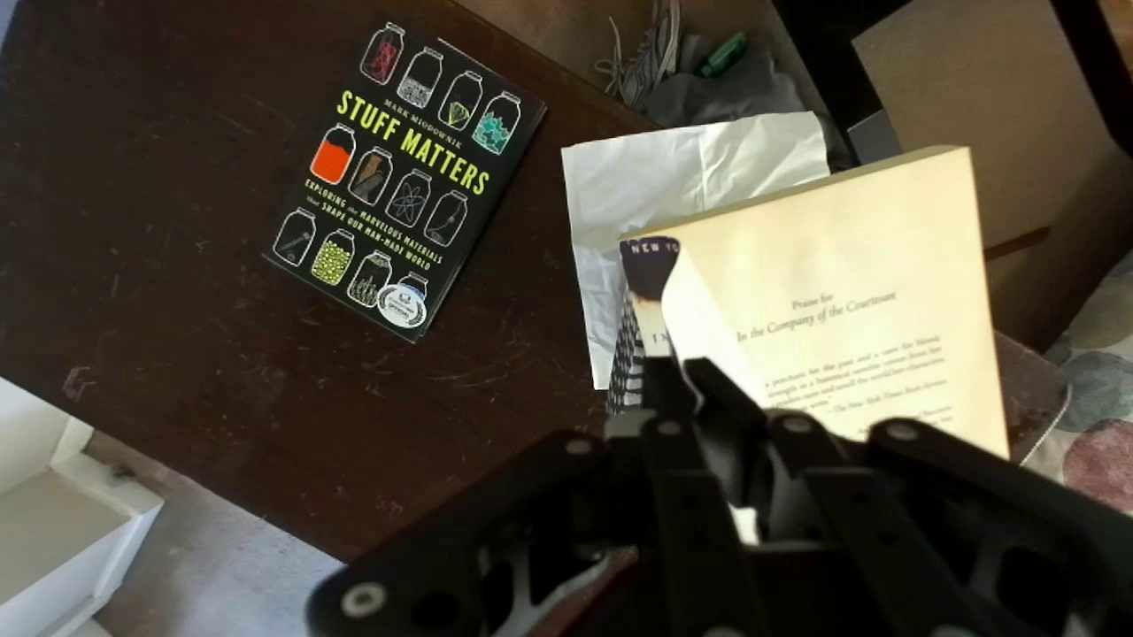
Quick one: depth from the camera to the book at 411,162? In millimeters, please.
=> 512 mm.
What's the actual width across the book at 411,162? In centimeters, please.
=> 15.2 cm.
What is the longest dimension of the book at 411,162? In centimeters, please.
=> 22.5 cm.
